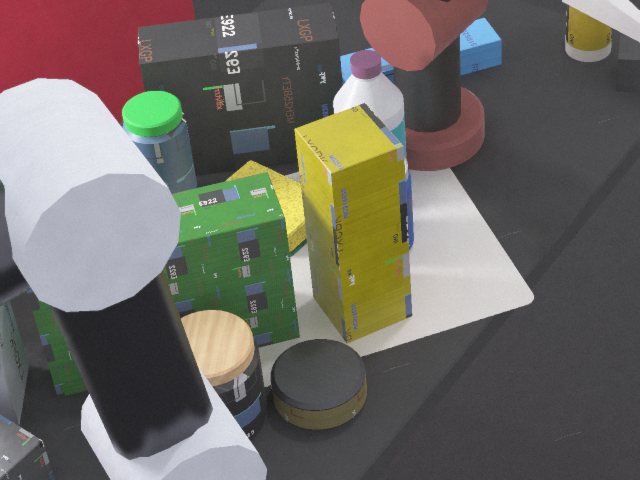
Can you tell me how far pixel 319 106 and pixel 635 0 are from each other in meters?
1.84

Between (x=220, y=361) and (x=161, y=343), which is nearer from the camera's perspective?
(x=161, y=343)

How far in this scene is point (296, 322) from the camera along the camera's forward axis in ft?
4.70

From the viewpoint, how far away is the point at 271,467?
4.394ft

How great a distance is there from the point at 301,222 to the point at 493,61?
34.7 centimetres

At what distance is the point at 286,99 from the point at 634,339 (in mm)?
1169

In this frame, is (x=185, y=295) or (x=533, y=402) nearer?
(x=185, y=295)

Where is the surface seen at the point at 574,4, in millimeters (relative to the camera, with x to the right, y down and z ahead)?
(224, -208, 1359)

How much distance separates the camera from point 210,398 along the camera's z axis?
3.879 feet

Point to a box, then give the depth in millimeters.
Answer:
(246, 81), 1557 millimeters

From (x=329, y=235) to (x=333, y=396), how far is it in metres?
0.14

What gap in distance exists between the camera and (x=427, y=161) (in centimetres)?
159.6

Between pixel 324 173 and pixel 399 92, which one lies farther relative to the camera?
pixel 399 92

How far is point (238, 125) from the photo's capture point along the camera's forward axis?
62.74 inches

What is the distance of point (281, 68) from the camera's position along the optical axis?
5.088 ft

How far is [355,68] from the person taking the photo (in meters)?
1.47

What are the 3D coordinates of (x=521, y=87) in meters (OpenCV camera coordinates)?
(0.222, -0.168, 1.702)

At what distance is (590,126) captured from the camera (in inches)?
64.71
